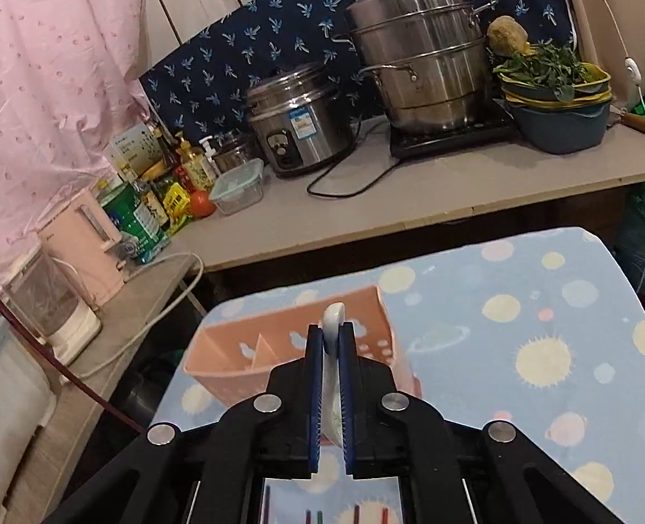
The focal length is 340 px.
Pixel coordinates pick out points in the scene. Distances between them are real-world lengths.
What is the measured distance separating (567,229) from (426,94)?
373 mm

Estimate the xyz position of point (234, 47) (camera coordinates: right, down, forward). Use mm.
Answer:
(-289, -687, 922)

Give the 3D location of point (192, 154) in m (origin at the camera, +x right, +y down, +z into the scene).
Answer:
(-0.419, -0.342, 1.011)

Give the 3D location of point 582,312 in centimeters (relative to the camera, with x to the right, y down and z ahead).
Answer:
(29.6, 6.1, 30.5)

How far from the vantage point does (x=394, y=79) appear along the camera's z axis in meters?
0.60

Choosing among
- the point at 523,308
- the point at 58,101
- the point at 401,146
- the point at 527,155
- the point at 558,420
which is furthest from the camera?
the point at 58,101

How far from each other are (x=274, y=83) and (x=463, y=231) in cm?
54.8

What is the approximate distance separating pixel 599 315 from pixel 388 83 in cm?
57.1

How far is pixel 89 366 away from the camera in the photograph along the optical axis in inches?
20.14

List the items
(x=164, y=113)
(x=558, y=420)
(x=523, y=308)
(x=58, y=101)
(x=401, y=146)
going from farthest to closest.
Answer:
(x=164, y=113), (x=58, y=101), (x=401, y=146), (x=523, y=308), (x=558, y=420)

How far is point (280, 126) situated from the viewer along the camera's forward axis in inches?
30.70

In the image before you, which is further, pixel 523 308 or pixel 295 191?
pixel 295 191

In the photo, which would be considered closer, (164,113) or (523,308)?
(523,308)

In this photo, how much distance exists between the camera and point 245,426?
0.212ft

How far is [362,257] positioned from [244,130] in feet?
2.62

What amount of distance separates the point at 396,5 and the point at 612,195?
0.58 metres

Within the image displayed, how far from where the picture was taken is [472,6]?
491 millimetres

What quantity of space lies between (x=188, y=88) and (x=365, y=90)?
626 millimetres

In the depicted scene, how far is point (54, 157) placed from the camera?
721mm

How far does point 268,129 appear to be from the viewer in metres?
0.80

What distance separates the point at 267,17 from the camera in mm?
841

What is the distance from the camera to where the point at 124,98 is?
3.163 ft

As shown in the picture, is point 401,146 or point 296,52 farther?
point 296,52
